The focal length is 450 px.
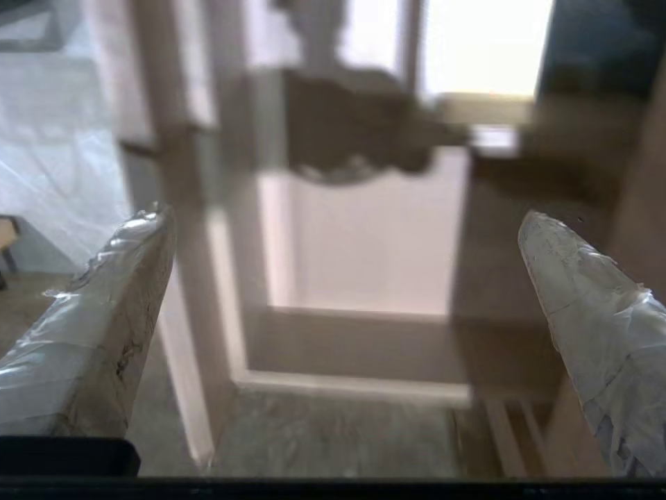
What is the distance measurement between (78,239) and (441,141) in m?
0.74

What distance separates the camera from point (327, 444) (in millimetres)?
550

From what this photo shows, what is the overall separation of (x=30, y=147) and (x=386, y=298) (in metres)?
0.70

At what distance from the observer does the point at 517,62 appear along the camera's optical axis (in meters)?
0.43

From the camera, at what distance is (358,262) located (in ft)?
1.77

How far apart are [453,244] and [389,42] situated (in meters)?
0.23

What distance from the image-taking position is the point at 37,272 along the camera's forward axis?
0.90 m

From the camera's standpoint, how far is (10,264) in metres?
0.89

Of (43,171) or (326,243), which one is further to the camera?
(43,171)

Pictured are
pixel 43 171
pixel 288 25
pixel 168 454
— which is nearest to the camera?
pixel 288 25

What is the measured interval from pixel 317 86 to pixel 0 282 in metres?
0.80

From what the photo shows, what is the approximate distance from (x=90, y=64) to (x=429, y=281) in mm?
639

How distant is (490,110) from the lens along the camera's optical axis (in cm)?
45.2

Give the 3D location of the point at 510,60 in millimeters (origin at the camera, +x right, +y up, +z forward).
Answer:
(169, 181, 432)

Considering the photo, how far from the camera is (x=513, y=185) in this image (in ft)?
1.58

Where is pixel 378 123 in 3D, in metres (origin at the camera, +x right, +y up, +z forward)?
(0.046, 0.130, 0.464)

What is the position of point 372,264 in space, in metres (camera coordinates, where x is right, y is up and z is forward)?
(0.047, -0.017, 0.539)

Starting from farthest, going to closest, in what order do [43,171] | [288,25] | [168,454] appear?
[43,171], [168,454], [288,25]

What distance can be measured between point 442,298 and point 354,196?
172 millimetres

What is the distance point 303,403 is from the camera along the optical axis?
60.9cm

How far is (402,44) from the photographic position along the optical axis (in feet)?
1.40

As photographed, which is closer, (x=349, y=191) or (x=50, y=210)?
(x=349, y=191)

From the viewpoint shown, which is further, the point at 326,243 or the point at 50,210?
the point at 50,210
